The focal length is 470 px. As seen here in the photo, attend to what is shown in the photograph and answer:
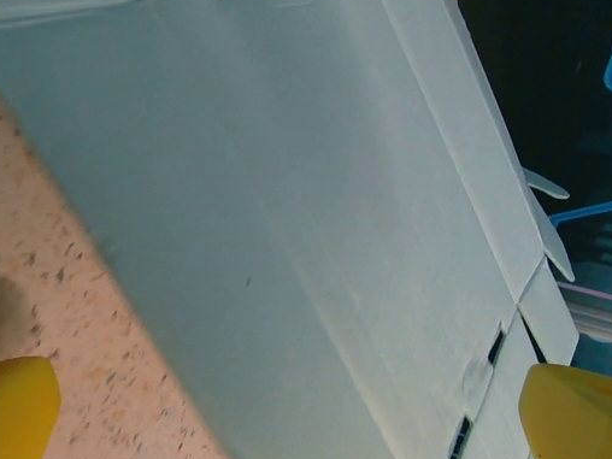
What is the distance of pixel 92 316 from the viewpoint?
4.57 inches

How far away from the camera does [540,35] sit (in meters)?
0.449

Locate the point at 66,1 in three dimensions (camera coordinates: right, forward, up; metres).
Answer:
(-0.047, 0.087, 0.045)

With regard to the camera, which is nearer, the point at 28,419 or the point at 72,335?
the point at 28,419

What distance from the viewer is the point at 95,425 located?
12.7cm

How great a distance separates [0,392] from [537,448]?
0.097m

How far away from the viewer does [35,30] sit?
0.083 m

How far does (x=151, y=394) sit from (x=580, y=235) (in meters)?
0.723

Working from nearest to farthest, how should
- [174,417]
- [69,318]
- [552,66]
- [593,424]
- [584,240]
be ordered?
[593,424], [69,318], [174,417], [552,66], [584,240]

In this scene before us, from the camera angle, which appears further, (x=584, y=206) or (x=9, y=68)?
(x=584, y=206)

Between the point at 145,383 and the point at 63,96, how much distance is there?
9.1cm

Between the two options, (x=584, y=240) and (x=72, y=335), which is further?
(x=584, y=240)

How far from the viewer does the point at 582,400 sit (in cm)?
7.8

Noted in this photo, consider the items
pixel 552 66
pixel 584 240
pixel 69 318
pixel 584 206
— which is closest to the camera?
pixel 69 318

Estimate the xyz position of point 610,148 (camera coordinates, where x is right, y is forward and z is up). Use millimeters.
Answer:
(345, 543, 92)

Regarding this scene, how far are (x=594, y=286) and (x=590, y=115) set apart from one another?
41.9 centimetres

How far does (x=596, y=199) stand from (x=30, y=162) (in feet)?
2.267

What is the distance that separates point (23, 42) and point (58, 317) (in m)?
0.060

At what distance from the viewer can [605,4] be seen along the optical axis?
0.403 m

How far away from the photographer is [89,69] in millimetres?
93

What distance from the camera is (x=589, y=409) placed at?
0.077 m

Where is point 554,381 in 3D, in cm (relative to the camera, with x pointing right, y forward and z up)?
(4.4, 8.5, -2.7)

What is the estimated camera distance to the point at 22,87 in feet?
0.274
